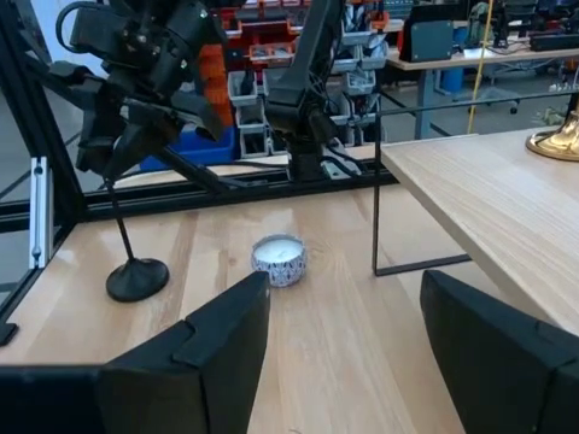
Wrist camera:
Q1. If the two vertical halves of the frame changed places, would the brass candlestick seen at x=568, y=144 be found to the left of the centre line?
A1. yes

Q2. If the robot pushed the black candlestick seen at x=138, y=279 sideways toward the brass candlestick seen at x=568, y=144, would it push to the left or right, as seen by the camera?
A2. right

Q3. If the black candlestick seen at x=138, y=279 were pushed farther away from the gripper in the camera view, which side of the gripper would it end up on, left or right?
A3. left

